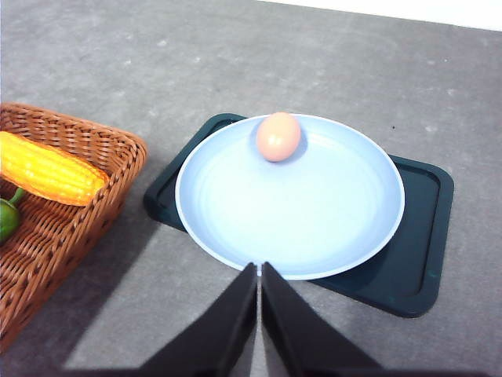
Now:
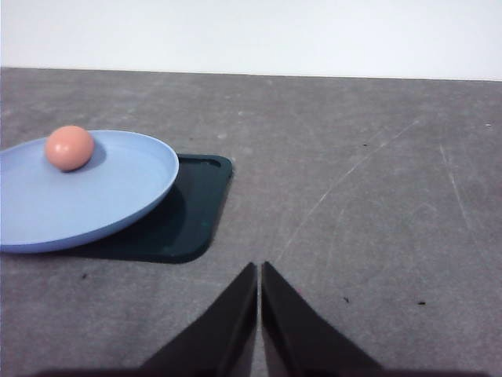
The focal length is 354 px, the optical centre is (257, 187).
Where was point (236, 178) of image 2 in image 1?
[456, 203]
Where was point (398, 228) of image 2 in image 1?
out of view
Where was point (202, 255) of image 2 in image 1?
[428, 312]
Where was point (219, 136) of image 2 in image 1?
[427, 128]
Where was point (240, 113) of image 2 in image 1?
[451, 93]
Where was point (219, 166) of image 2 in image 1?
[438, 183]
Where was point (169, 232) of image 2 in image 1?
[389, 271]
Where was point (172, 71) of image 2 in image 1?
[359, 11]
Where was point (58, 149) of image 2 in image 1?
[271, 141]
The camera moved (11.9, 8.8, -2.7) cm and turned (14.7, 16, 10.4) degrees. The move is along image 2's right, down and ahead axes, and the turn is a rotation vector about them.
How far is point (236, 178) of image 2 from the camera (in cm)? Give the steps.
Match in image 1: (456, 203)
Lens distortion: small
Without the rotation = (456, 203) rotated by (-14.7, -16, -10.4) degrees = (353, 265)
Disparity in x = 353 - 236 = 117 px
Pixels from centre = 353 - 257 = 96 px
Depth = (focal length * move right - pixels from centre * move ahead) / disparity = (354 * 11.9 - 96 * (-2.7)) / 117 = (4212.6 - (-259.2)) / 117 = 4471.8 / 117 = 38.2 cm
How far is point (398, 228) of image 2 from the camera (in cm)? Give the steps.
Match in image 1: out of view, so can't triangulate
Depth: about 32.1 cm
